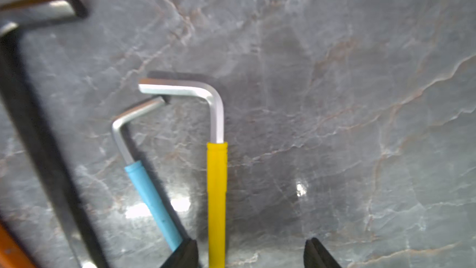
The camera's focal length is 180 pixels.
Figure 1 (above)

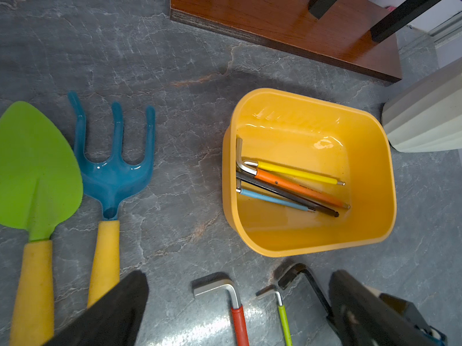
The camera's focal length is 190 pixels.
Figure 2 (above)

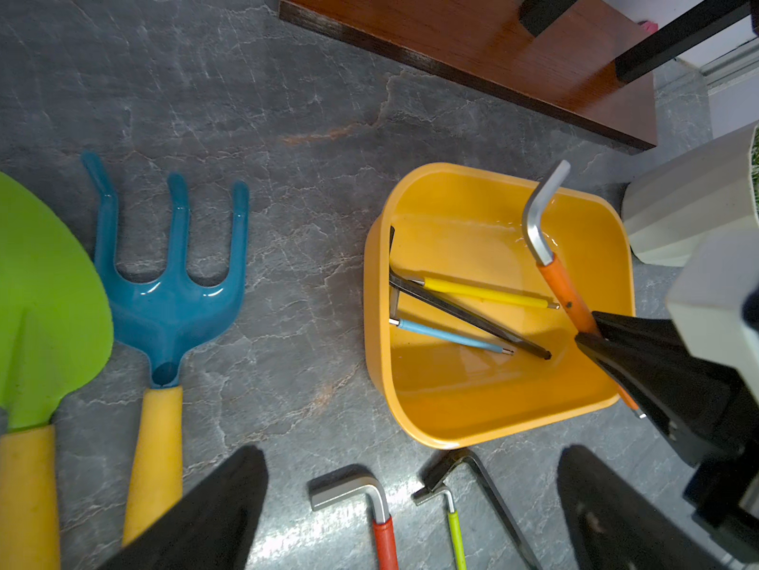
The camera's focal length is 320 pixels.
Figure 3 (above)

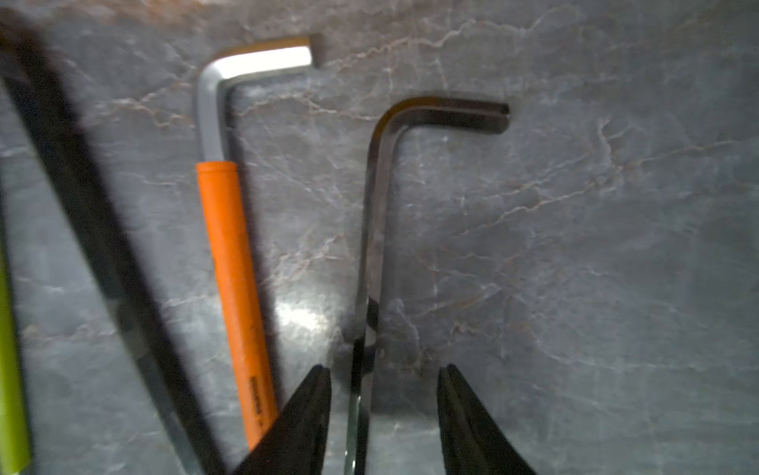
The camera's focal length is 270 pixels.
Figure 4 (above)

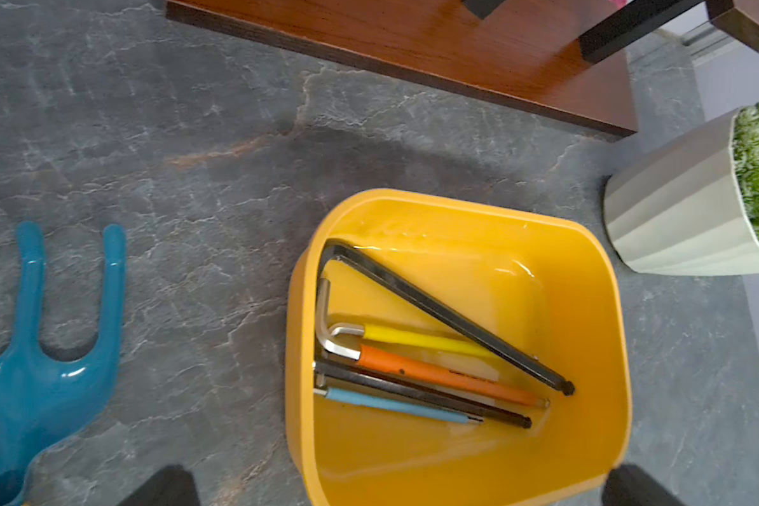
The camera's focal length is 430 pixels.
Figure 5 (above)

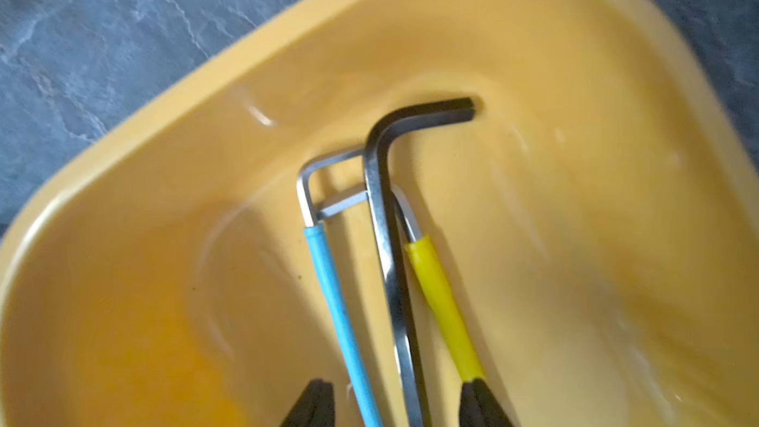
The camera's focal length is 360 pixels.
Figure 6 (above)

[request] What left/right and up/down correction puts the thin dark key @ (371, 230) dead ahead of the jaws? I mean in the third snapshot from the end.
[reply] Before approaching the thin dark key @ (371, 230), the arm must first move 0.004 metres to the left and 0.046 metres up.
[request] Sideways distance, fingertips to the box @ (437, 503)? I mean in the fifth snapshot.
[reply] With respect to the gripper tips, the lateral displacement of the box @ (437, 503) is 0.024 metres to the right.
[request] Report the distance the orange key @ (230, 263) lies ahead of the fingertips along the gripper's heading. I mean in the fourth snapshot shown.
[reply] The forward offset of the orange key @ (230, 263) from the gripper's fingertips along the approach axis is 0.012 metres.
